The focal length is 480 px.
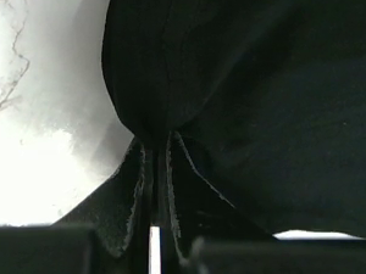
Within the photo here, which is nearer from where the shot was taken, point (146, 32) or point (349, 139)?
point (146, 32)

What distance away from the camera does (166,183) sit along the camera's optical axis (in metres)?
0.110

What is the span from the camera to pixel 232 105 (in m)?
0.150

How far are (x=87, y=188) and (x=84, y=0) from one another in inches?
2.77

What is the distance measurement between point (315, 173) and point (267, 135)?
0.032 metres

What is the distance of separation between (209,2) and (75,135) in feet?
0.190

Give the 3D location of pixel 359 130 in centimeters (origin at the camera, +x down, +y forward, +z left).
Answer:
(-0.2, 17.3, -6.2)

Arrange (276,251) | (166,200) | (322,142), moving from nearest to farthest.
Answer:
(276,251) < (166,200) < (322,142)

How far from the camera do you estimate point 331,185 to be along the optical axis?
18.9cm

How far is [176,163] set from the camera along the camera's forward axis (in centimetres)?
12.4

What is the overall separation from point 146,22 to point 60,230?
9.4 centimetres

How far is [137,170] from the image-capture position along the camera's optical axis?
117 millimetres

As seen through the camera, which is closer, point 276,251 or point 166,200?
point 276,251

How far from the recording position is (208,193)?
0.104 metres

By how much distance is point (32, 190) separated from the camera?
158mm

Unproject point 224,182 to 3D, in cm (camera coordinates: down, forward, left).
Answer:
(1.6, 17.2, -1.5)

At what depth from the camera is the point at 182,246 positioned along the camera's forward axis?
0.075 metres

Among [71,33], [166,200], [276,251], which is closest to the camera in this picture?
[276,251]

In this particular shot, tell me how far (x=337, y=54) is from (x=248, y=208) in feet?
0.231

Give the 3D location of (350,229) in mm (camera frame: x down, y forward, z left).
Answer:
(39, 211, -71)

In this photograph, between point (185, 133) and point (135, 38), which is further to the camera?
point (185, 133)

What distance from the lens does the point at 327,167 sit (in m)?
0.181

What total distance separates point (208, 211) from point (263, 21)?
0.062 m
